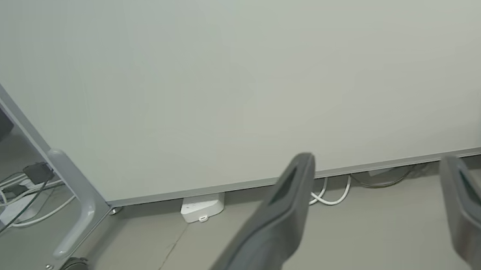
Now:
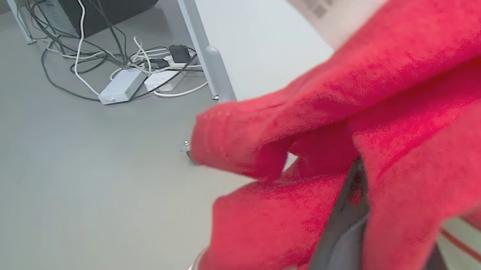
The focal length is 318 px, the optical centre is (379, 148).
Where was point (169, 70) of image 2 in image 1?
[27, 195]
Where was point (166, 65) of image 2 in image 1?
[23, 190]
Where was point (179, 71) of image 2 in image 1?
[39, 192]
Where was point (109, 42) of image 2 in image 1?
out of view
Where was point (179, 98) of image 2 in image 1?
[45, 221]
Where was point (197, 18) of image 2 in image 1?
[26, 123]
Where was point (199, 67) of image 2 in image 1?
[59, 178]
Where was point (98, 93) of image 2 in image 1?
out of view
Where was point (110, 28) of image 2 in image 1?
out of view
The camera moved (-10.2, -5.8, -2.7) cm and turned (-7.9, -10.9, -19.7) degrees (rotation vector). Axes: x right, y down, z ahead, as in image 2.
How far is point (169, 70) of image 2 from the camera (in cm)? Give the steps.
Same point in image 1: (27, 195)
Lens distortion: too large to triangulate
Depth ≈ 115.8 cm
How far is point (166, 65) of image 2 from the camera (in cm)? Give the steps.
Same point in image 1: (23, 190)
Lens distortion: too large to triangulate
Depth ≈ 117.7 cm
